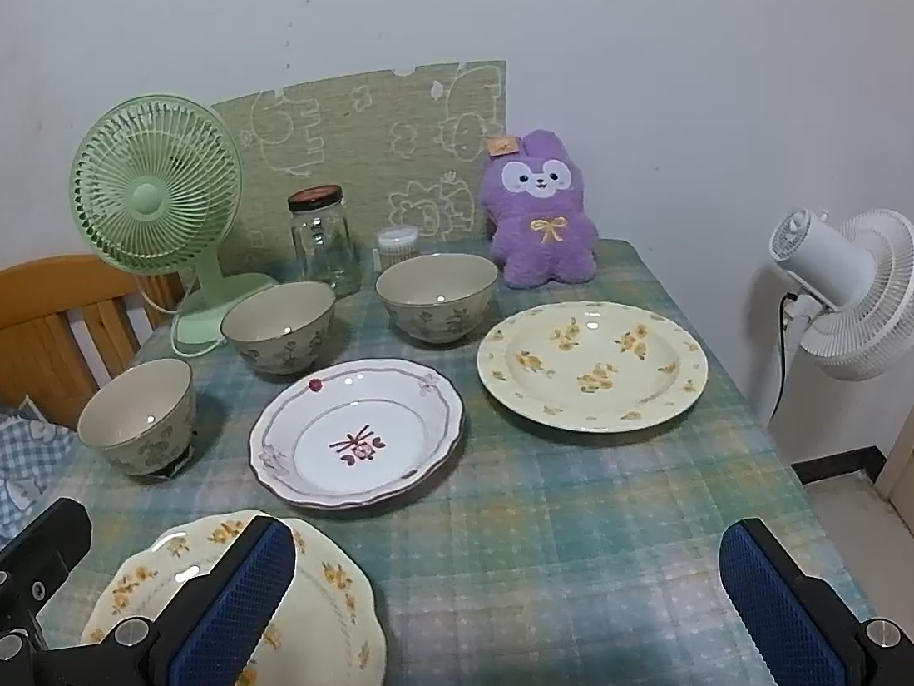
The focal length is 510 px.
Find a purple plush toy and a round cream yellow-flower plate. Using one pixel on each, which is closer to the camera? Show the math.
Purple plush toy: pixel (544, 238), depth ≈ 61.4 cm
Round cream yellow-flower plate: pixel (576, 365), depth ≈ 49.0 cm
Depths: 49.0 < 61.4
Answer: round cream yellow-flower plate
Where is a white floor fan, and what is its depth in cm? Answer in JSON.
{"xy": [867, 275], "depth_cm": 61.5}
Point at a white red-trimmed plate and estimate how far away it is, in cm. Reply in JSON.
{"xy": [354, 434], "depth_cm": 42.2}
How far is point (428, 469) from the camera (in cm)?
35.0
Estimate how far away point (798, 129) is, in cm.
68.2
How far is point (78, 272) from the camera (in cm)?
65.1
